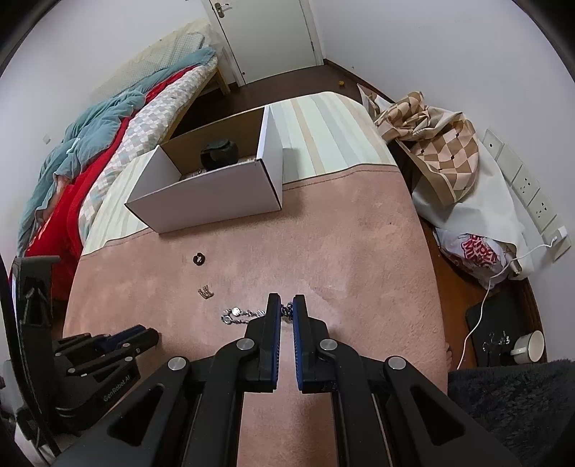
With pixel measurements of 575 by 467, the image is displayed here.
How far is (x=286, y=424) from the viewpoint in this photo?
0.129m

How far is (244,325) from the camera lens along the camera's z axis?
0.182m

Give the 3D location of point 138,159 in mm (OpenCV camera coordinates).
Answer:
(-381, -219, 448)

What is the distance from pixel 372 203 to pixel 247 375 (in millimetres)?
199

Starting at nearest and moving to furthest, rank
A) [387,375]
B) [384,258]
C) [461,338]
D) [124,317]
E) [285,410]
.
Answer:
[387,375] < [285,410] < [384,258] < [124,317] < [461,338]

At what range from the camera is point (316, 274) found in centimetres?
19.0

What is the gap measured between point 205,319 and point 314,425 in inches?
5.37

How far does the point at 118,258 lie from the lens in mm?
275

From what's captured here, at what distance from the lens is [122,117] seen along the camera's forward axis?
24.14 inches

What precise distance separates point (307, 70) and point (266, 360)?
2493 mm

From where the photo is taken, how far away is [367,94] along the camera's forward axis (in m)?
0.731

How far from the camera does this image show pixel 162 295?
21.9 centimetres

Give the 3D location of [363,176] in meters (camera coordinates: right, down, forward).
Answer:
(0.088, -0.077, 0.234)

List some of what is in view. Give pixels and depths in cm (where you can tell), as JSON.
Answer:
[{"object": "checked beige bag", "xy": [438, 144], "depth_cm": 52.3}, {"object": "teal quilt", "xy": [104, 122]}, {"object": "red blanket", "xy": [68, 205]}, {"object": "white plastic bag", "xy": [478, 252]}]

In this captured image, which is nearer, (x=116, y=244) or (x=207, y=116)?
(x=116, y=244)

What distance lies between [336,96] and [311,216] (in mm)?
282

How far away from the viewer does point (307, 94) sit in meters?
1.375

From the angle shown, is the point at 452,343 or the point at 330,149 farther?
the point at 452,343
